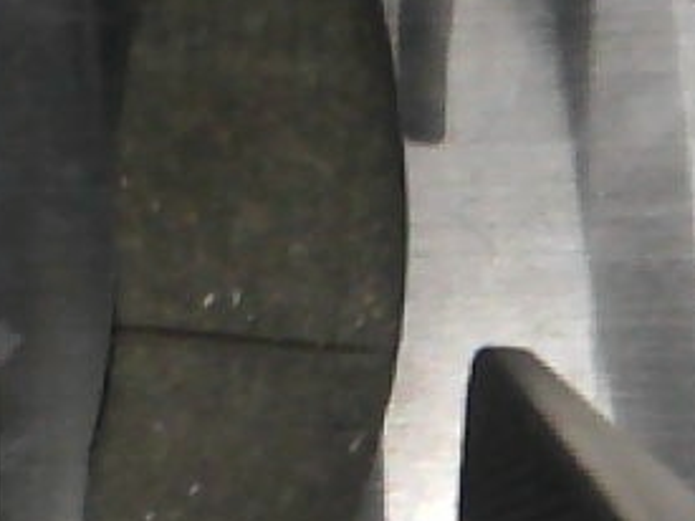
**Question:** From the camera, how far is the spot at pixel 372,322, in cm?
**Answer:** About 15.2 centimetres

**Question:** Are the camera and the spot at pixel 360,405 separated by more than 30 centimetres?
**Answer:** Nope

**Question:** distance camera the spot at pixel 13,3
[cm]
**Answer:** About 15.5 centimetres

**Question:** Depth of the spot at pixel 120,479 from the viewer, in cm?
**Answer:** About 16.2 centimetres

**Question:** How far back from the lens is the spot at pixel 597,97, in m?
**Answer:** About 0.158 metres

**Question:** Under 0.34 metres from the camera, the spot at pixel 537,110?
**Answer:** Yep

